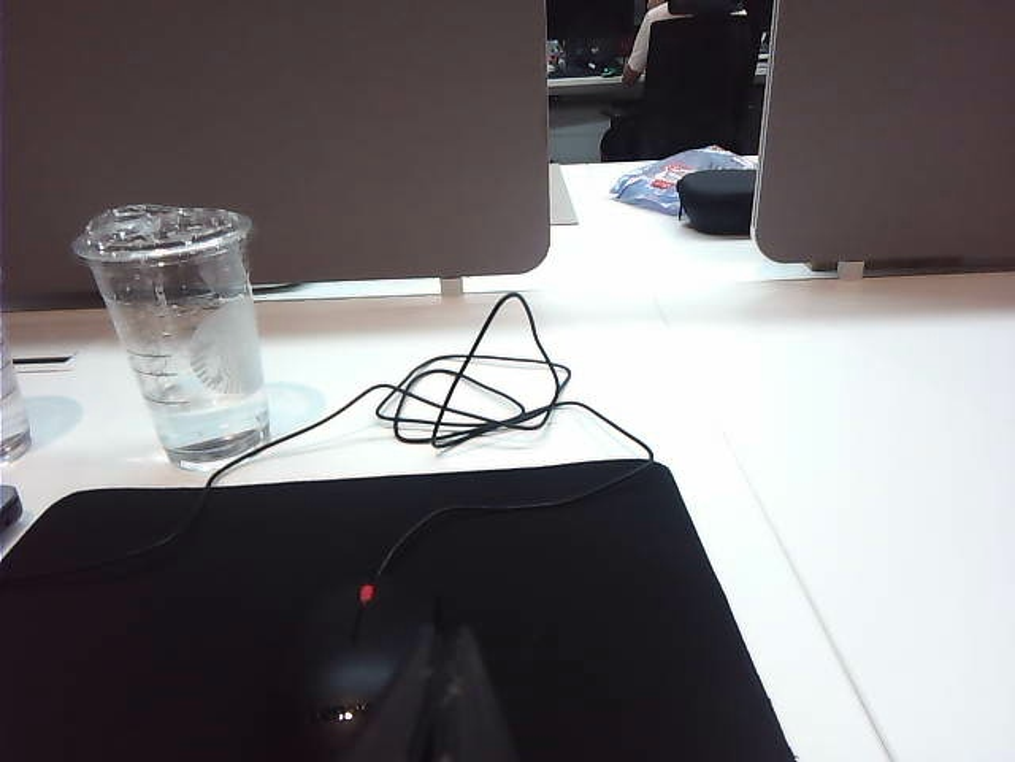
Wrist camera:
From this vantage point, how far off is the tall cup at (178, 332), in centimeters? 41.4 centimeters.
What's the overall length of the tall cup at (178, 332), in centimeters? 16.0 centimeters.
